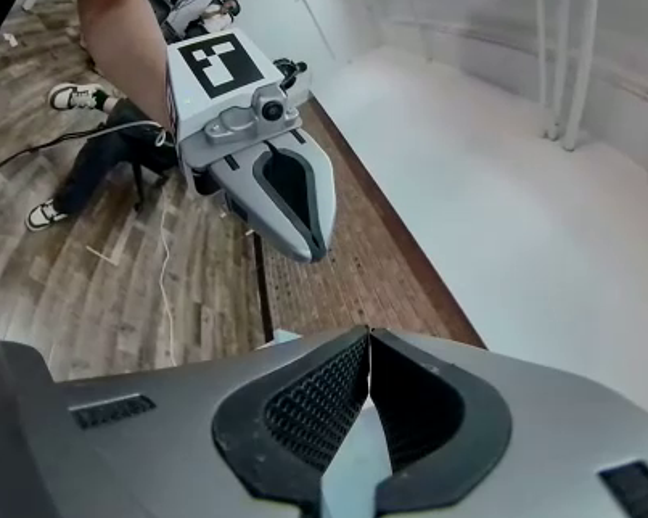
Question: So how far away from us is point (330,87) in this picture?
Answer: About 332.2 cm from the camera.

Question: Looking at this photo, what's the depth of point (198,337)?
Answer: Roughly 145.6 cm.

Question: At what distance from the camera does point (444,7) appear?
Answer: 151.1 cm, roughly.

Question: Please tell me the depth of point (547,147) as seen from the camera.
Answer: Roughly 115.7 cm.

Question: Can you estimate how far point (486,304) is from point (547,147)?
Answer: Just about 124.6 cm.

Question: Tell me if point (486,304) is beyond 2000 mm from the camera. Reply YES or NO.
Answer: NO

